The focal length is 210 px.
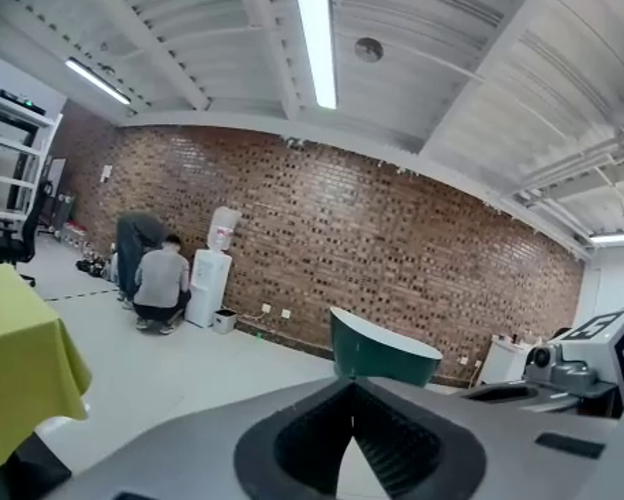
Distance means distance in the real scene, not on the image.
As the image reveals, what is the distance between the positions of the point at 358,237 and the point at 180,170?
8.569 ft

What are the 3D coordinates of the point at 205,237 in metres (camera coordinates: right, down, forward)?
(-1.347, -0.182, 2.551)

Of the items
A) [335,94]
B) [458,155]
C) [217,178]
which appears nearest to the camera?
[335,94]

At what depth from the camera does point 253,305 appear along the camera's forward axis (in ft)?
7.839

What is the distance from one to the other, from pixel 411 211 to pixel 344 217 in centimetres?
79.3

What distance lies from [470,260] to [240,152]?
125.85 inches

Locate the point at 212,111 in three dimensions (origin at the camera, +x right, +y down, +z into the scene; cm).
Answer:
(-153.6, -208.1, 277.6)

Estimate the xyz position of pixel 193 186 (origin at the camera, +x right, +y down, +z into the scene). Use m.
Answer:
(-1.600, -0.867, 2.645)

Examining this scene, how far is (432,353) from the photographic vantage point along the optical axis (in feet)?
5.641

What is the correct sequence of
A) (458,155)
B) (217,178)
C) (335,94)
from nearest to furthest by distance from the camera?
1. (335,94)
2. (458,155)
3. (217,178)

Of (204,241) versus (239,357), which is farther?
(204,241)

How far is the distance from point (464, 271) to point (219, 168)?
132.47 inches

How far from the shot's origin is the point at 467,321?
1990 mm

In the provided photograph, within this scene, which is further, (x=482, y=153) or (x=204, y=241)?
(x=204, y=241)

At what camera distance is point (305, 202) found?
2402mm

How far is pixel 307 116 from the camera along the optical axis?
8.282 feet

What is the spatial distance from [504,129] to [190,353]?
3577mm

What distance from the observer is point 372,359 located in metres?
1.462

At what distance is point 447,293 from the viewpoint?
207.1 cm

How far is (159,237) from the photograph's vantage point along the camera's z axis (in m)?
1.953

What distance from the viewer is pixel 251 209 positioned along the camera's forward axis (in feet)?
8.163

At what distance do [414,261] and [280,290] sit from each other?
1587mm
